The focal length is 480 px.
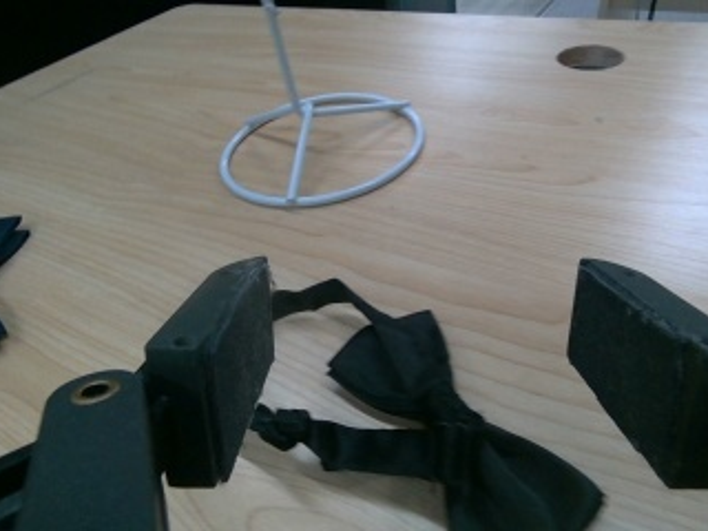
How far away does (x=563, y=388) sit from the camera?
0.173m

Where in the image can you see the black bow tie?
(436, 408)

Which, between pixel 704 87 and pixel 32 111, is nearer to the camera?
pixel 704 87

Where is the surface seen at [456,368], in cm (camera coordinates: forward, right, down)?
(18.7, 4.1, 4.0)

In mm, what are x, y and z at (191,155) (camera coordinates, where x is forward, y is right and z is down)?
(347, -114, -78)

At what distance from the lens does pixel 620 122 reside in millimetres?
289

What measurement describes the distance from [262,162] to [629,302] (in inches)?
10.98

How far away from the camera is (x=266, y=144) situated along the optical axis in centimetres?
34.1

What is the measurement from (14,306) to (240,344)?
239mm

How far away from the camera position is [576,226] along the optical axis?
9.11 inches

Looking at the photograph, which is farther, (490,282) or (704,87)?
(704,87)

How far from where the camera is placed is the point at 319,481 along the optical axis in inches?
6.44

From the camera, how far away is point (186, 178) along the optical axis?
32.6 cm

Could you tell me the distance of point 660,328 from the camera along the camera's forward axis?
70 millimetres

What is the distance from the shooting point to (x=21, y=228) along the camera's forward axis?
316mm

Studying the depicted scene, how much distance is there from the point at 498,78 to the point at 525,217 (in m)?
0.169

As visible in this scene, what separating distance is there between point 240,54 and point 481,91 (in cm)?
26.1

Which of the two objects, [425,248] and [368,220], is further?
[368,220]
